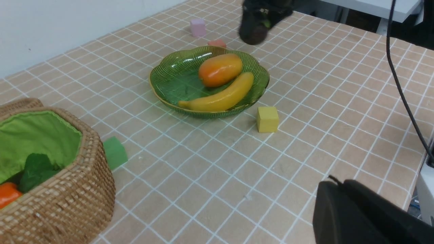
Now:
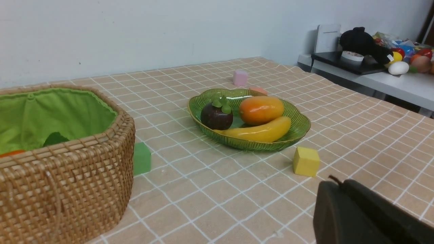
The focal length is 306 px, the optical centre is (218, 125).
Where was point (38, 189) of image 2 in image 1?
[34, 227]
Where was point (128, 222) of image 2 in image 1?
[119, 216]
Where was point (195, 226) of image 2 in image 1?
[177, 207]
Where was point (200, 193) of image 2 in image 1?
[177, 173]
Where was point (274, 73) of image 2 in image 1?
[232, 11]
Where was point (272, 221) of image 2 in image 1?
[241, 186]
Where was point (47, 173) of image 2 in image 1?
[36, 214]
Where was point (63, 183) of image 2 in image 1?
[53, 215]
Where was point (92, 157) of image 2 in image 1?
[71, 187]
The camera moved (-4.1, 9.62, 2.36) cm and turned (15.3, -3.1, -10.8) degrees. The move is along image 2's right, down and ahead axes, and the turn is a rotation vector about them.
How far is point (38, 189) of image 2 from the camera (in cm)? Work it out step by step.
Same point in image 1: (34, 227)
Lens distortion: small
Without the rotation = (34, 227) rotated by (-15.3, 3.1, 10.8) degrees = (11, 283)
Disparity in y = 283 - 189 = 94 px
Pixels from centre = 283 - 125 = 158 px
Depth = (focal length × move down - pixels from centre × move ahead) / disparity = (306 × 9.62 - 158 × 2.36) / 94 = (2943.72 - 372.88) / 94 = 2570.84 / 94 = 27.3 cm
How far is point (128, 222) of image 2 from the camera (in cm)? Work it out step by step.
Same point in image 1: (119, 216)
Lens distortion: small
Without the rotation = (119, 216) rotated by (-15.3, 3.1, 10.8) degrees = (102, 290)
Disparity in y = 290 - 222 = 68 px
Pixels from centre = 290 - 125 = 165 px
Depth = (focal length × move down - pixels from centre × move ahead) / disparity = (306 × 9.62 - 165 × 2.36) / 68 = (2943.72 - 389.4) / 68 = 2554.32 / 68 = 37.6 cm
